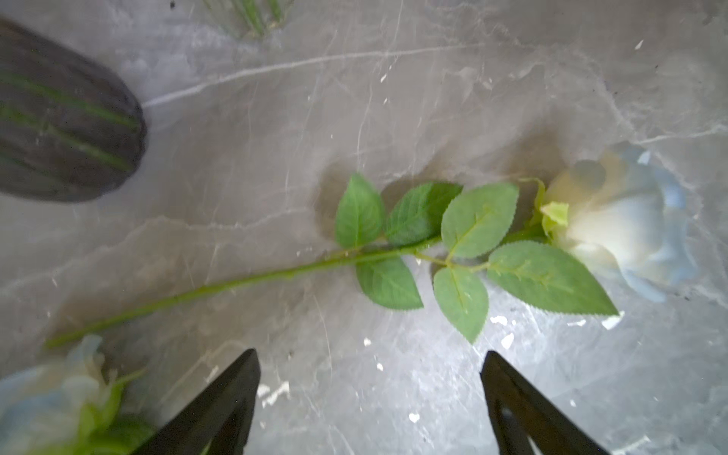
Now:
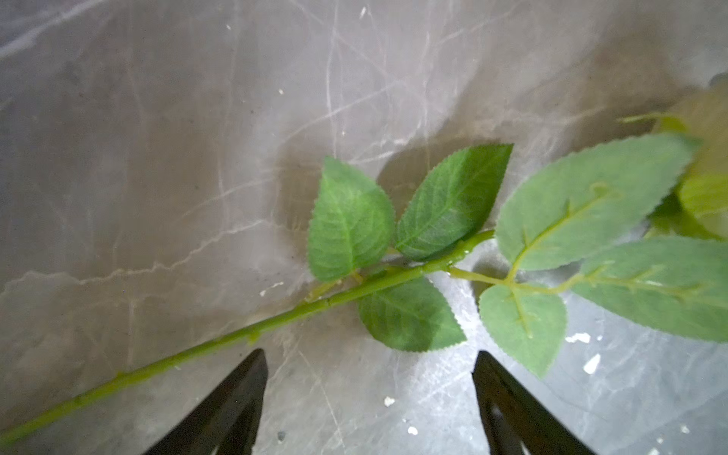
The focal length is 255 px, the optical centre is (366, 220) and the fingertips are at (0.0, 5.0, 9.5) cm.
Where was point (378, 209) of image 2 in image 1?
[376, 204]
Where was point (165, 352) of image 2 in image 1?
[229, 279]
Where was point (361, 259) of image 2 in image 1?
[363, 235]
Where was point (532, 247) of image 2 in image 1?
[460, 241]
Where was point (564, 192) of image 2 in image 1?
[472, 209]
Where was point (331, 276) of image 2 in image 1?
[343, 242]
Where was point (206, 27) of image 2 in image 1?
[296, 96]
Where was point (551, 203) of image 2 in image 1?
[467, 215]
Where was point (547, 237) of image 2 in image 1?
[468, 236]
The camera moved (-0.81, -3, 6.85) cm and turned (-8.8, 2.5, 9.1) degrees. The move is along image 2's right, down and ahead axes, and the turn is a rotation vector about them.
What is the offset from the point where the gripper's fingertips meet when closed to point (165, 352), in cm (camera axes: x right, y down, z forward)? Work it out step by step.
Match in image 1: (229, 279)
Lens distortion: small
With the camera's turn undone = (229, 279) rotated by (8.8, -2.5, -9.1) degrees = (227, 261)
Parallax in y = 261 − 352 = -91 px
Pixels from centre = 261 − 220 = 41 px
Depth = (focal length × move down − pixels from centre × move ahead) ÷ parallax = (255 × (-3) − 41 × 6.85) ÷ (-91) = (-765 − 280.85) ÷ (-91) = -1045.85 ÷ (-91) = 11.5 cm
Right of the camera ≈ -9.1 cm
Down from the camera ≈ 5.6 cm
Offset = (right, down, depth) − fingertips = (-9.1, 5.6, 11.5) − (0.0, 5.0, 9.5) = (-9.1, 0.6, 2.0) cm
Between the fingers? no
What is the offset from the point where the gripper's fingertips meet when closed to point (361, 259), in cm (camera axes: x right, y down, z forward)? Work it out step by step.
Match in image 1: (363, 235)
Lens distortion: small
With the camera's turn undone = (363, 235) rotated by (8.8, -2.5, -9.1) degrees = (351, 197)
Parallax in y = 197 − 259 = -62 px
Pixels from centre = 197 − 220 = -23 px
Depth = (focal length × move down − pixels from centre × move ahead) ÷ parallax = (255 × (-3) − (-23) × 6.85) ÷ (-62) = (-765 − (-157.55)) ÷ (-62) = -607.45 ÷ (-62) = 9.8 cm
Right of the camera = (x − centre x) × depth ÷ focal length = (361 − 366) × 9.8 ÷ 255 = -0.2 cm
Down from the camera = (y − centre y) × depth ÷ focal length = (259 − 220) × 9.8 ÷ 255 = 1.5 cm
Offset = (right, down, depth) − fingertips = (-0.2, 1.5, 9.8) − (0.0, 5.0, 9.5) = (-0.2, -3.5, 0.3) cm
Between the fingers? no
